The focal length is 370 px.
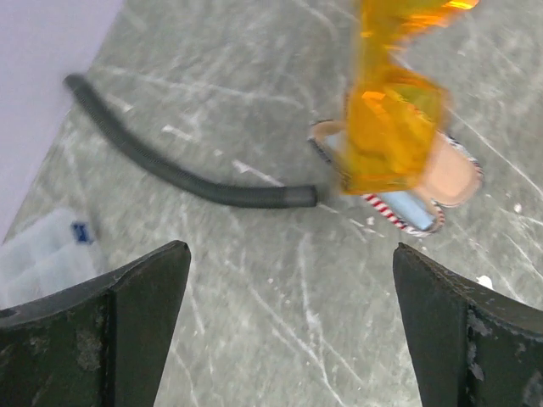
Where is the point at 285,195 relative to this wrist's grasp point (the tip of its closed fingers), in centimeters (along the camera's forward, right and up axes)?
(24.6, 0.8, 2.7)

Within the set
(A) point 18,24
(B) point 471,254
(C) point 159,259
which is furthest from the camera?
(A) point 18,24

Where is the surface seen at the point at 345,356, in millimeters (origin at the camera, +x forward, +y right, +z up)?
(372, 77, -159)

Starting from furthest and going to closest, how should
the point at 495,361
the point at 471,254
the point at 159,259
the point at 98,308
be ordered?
the point at 471,254, the point at 159,259, the point at 98,308, the point at 495,361

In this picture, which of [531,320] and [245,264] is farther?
[245,264]

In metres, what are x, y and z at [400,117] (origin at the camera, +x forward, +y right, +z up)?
(0.145, 0.053, 0.035)

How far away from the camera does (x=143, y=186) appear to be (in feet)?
1.593

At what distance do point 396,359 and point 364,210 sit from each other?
15.4cm

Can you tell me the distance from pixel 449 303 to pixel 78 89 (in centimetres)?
55.6

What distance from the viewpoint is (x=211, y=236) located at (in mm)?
443

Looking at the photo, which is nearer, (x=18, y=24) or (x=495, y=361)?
(x=495, y=361)

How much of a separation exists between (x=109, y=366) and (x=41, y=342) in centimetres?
2.8

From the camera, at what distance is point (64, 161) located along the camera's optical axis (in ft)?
1.763

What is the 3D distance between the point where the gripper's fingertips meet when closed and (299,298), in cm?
26.3

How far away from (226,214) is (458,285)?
362mm

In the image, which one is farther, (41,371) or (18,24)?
(18,24)

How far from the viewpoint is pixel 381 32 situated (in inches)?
5.00

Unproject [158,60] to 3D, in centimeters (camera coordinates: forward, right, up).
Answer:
(50.5, -15.0, 19.1)

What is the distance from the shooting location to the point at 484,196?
345 mm

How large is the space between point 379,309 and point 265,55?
32.3 centimetres

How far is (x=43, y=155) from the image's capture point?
0.550 m

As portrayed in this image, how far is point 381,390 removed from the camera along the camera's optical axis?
1.167 feet

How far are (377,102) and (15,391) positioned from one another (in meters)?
0.136

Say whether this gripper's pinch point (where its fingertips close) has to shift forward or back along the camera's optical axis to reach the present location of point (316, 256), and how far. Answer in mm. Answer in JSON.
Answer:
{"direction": "forward", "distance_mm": 248}

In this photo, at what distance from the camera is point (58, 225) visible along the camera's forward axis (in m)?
0.467

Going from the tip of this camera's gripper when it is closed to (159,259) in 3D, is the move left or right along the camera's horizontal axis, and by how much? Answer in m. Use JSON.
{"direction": "left", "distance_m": 0.044}

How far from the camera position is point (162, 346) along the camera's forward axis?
12.4cm
